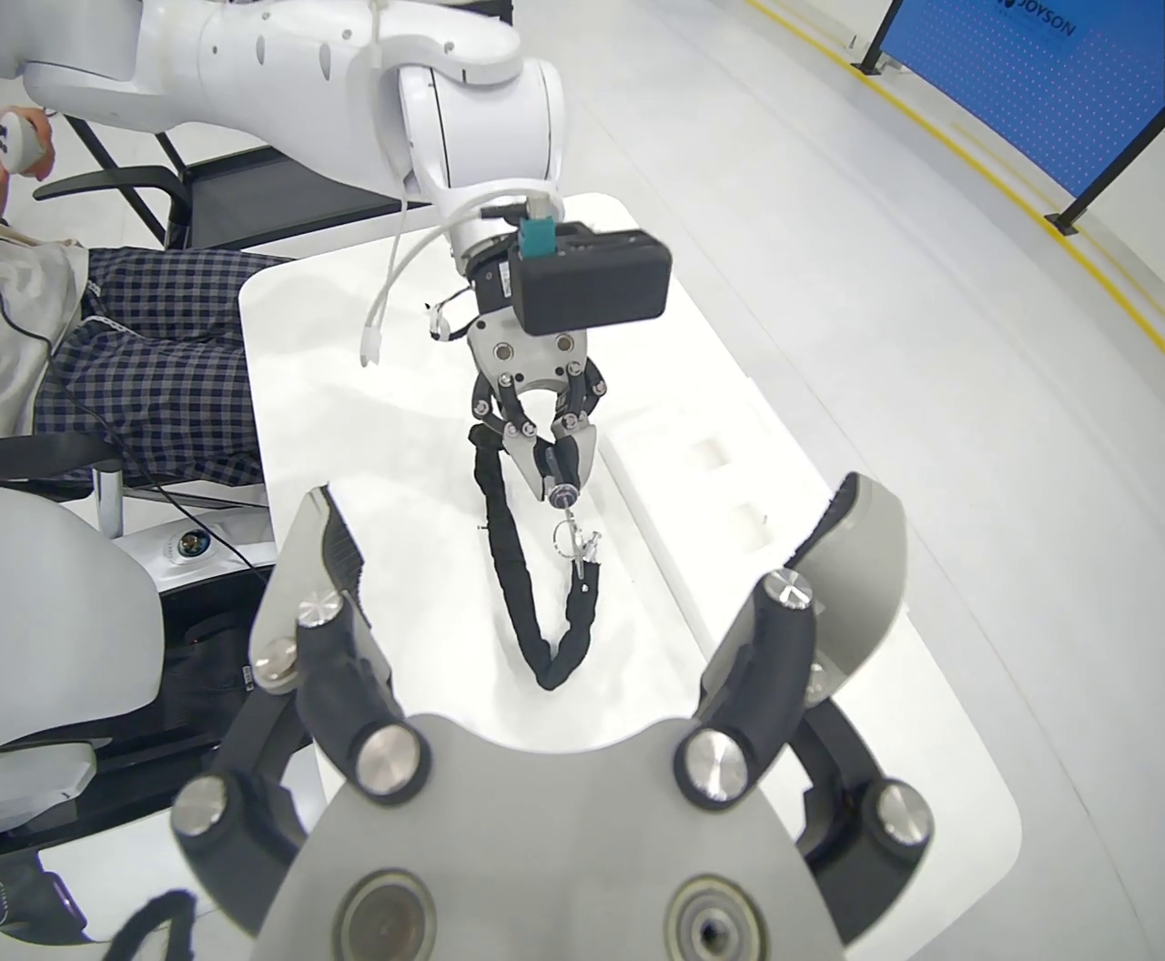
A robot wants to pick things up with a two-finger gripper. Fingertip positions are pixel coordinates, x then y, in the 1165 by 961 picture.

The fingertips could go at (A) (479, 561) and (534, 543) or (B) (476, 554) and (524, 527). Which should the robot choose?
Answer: A

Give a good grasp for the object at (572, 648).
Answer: [[491, 601], [543, 575]]

